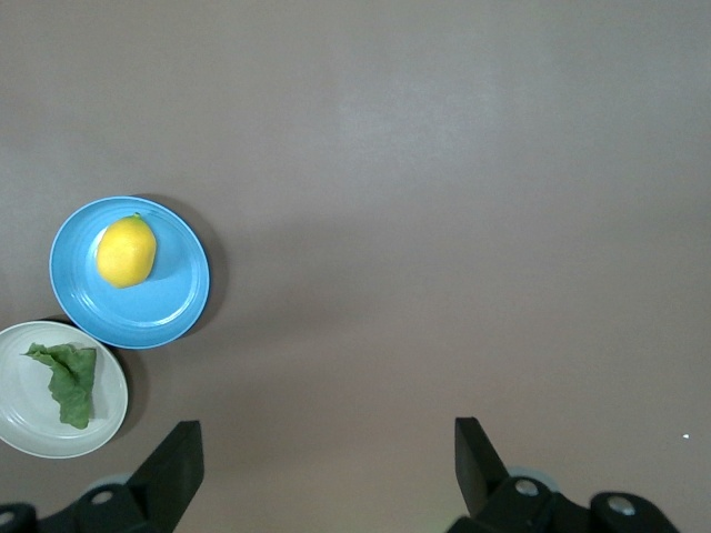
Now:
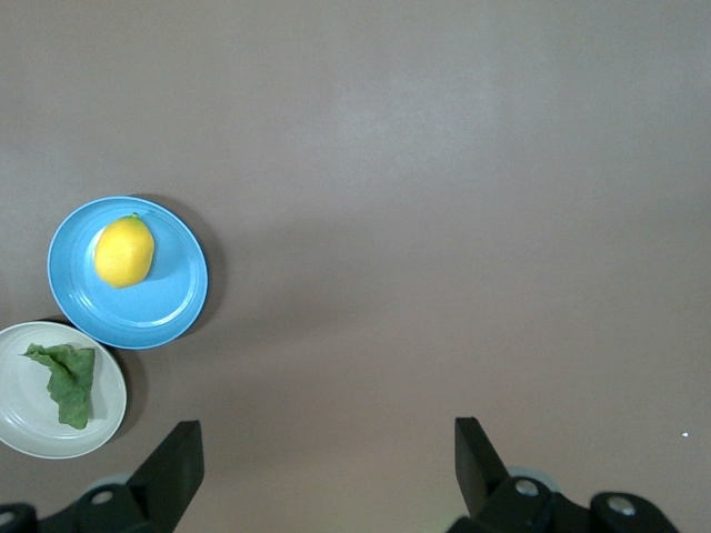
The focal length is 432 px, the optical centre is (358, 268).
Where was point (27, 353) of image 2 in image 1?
[28, 353]
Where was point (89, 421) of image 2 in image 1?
[90, 421]
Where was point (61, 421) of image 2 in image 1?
[62, 421]
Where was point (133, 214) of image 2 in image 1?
[135, 214]
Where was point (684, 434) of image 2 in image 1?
[685, 435]
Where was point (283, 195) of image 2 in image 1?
[285, 196]
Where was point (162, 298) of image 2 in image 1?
[164, 298]
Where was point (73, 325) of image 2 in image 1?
[75, 325]
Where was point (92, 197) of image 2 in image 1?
[94, 196]
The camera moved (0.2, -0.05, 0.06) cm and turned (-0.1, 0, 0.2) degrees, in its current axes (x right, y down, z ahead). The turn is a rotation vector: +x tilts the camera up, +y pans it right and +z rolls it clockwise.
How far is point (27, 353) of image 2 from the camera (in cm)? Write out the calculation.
In image 1: (28, 353)
Lens distortion: small
Without the rotation = (28, 353) rotated by (0.1, 0, -0.2) degrees = (28, 353)
Shift in x = 28 - 27 = 1 px, too small to triangulate
Depth by eye ≈ 57.1 cm
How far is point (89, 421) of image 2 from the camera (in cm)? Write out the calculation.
In image 1: (90, 421)
Lens distortion: small
Without the rotation = (90, 421) rotated by (0.1, 0, -0.2) degrees = (91, 421)
Shift in x = 91 - 89 = 2 px, too small to triangulate
Depth by eye ≈ 59.7 cm
